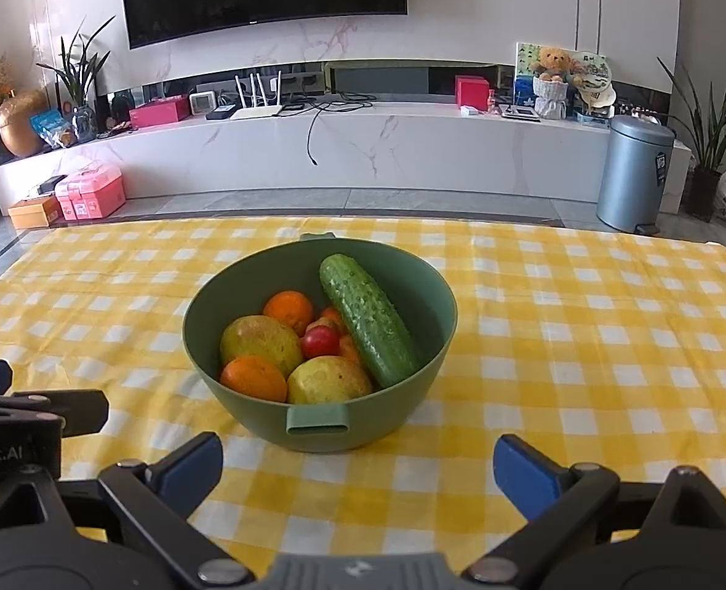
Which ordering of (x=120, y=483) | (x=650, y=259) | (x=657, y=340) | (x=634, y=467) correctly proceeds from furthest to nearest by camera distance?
(x=650, y=259) → (x=657, y=340) → (x=634, y=467) → (x=120, y=483)

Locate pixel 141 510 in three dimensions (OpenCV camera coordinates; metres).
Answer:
(-0.038, 0.037, 0.067)

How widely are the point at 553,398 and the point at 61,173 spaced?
2.34 metres

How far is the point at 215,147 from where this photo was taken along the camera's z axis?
1751 mm

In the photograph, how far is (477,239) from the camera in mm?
568

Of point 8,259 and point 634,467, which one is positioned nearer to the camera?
point 634,467

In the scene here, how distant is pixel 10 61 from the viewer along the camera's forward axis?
1725mm

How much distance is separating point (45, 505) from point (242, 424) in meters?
0.25

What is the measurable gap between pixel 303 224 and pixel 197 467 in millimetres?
529

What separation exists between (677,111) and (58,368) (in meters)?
2.29

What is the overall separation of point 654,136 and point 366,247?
1419mm

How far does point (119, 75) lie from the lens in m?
1.84

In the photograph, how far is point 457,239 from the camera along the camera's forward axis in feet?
1.86

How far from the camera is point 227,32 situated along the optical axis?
1.70 m

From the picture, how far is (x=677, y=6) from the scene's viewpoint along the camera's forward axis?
1.34m

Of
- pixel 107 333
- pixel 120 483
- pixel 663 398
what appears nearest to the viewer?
pixel 120 483

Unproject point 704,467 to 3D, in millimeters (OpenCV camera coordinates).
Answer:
(268, 128, 268)

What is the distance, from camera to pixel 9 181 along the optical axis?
6.282 feet

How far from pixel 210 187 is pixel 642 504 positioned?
197.5 cm

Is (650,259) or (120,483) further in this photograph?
(650,259)

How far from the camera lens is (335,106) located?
5.755 feet

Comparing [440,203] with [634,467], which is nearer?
[634,467]

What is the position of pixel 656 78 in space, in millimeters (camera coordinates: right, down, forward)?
(1276, -975, 1556)
